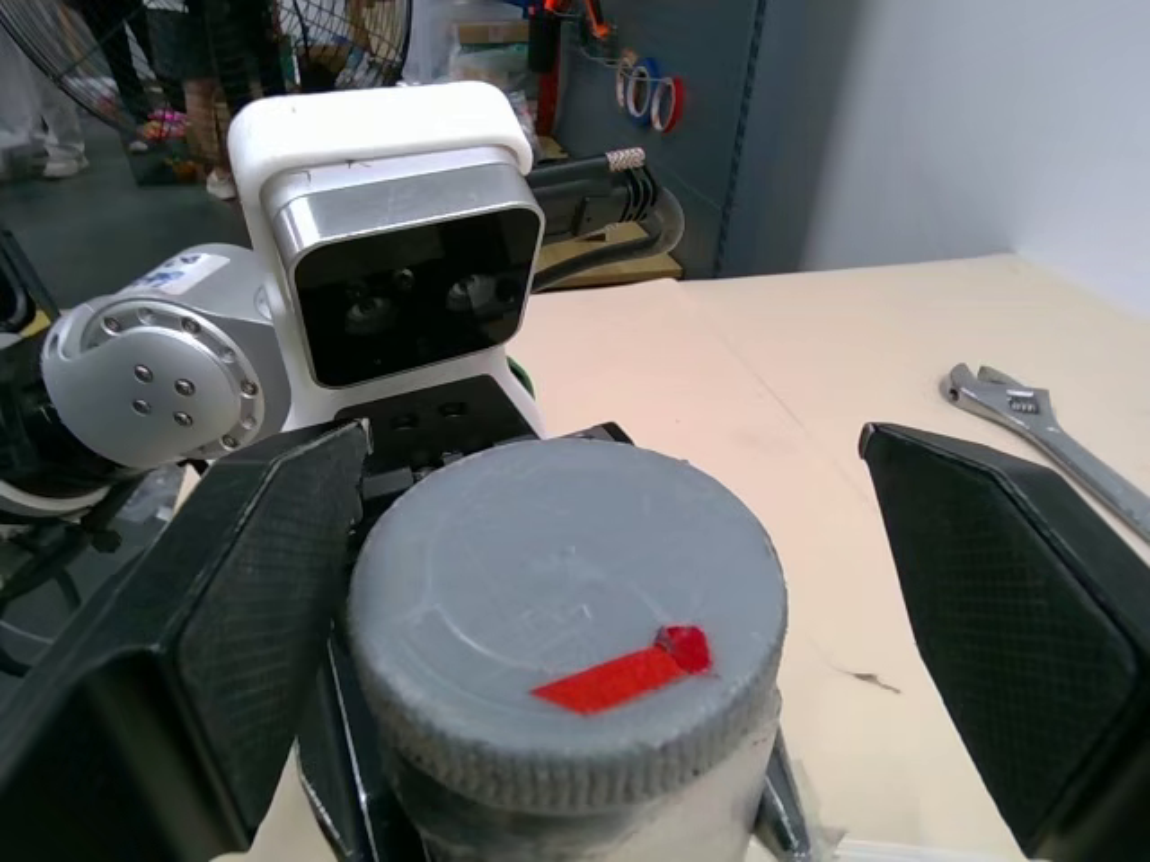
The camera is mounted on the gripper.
Does a 2 cm opening suffice to grasp the round grey screw lid @ (566, 618) across its width? Write 1 for yes and 0 for no. 0
